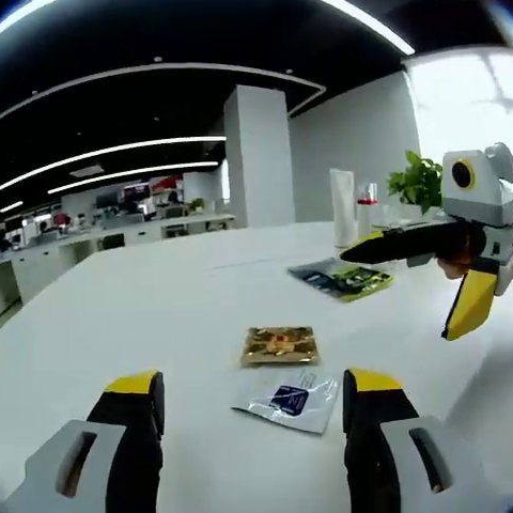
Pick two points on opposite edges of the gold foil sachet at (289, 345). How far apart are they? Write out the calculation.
Physical size: about 6.2 cm
Opposite edges: (244, 347), (315, 345)
Size in pixels = sqrt((315 - 244)^2 + (347 - 345)^2) = 71 px
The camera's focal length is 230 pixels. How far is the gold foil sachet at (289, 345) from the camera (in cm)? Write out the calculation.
Distance from the camera = focal length * physical size / size in pixels = 230 * 6.2 / 71 = 20.1 cm
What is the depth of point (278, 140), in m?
2.69
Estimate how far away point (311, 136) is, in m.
3.00
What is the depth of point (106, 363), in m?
0.17
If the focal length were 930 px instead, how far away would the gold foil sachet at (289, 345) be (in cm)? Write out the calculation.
Distance from the camera = focal length * physical size / size in pixels = 930 * 6.2 / 71 = 81.2 cm
